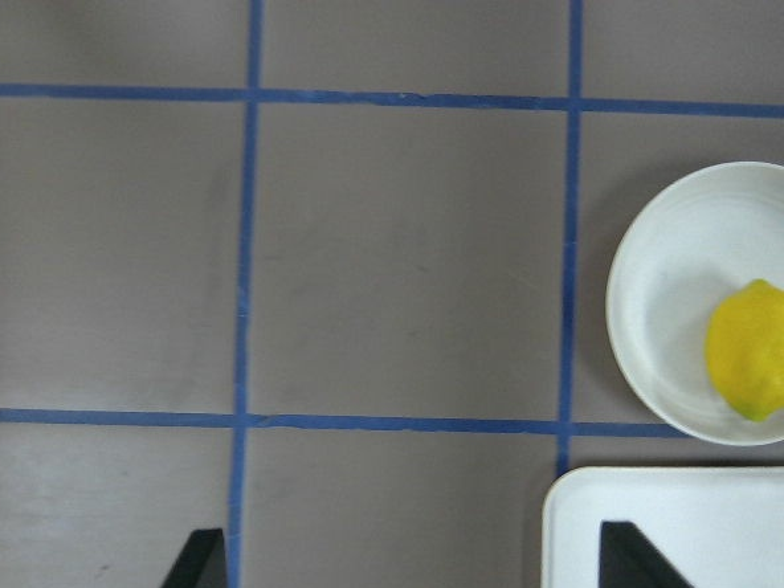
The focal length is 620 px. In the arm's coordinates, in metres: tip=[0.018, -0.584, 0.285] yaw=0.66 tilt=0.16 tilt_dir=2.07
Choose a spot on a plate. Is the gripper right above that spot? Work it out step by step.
Plate: pixel (709, 237)
Going straight down, the gripper lands at: (374, 421)
Gap right in the picture ≈ 0.247 m
Gap up in the picture ≈ 0.129 m
Picture right, in the arm's axes = (cos(yaw), sin(yaw)) = (cos(0.66), sin(0.66)) = (0.790, 0.613)
Picture up, in the arm's axes = (-sin(yaw), cos(yaw)) = (-0.613, 0.790)
Move = gap right × picture right + gap up × picture up = 0.247 × (0.790, 0.613) + 0.129 × (-0.613, 0.790) = (0.116, 0.253) m
Target = tip + move = (0.018, -0.584) + (0.116, 0.253) = (0.134, -0.331) m
Distance to move = √(0.116² + 0.253²) = 0.278 m
Lined up (within 0.02 m)? 0.278 ≥ 0.02, so no
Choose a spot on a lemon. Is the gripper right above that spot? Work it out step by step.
Lemon: pixel (744, 347)
Going straight down, the gripper lands at: (374, 421)
Gap right in the picture ≈ 0.243 m
Gap up in the picture ≈ 0.048 m
Picture right, in the arm's axes = (cos(yaw), sin(yaw)) = (cos(0.66), sin(0.66)) = (0.790, 0.613)
Picture up, in the arm's axes = (-sin(yaw), cos(yaw)) = (-0.613, 0.790)
Move = gap right × picture right + gap up × picture up = 0.243 × (0.790, 0.613) + 0.048 × (-0.613, 0.790) = (0.163, 0.187) m
Target = tip + move = (0.018, -0.584) + (0.163, 0.187) = (0.181, -0.397) m
Distance to move = √(0.163² + 0.187²) = 0.248 m
Lined up (within 0.02 m)? 0.248 ≥ 0.02, so no
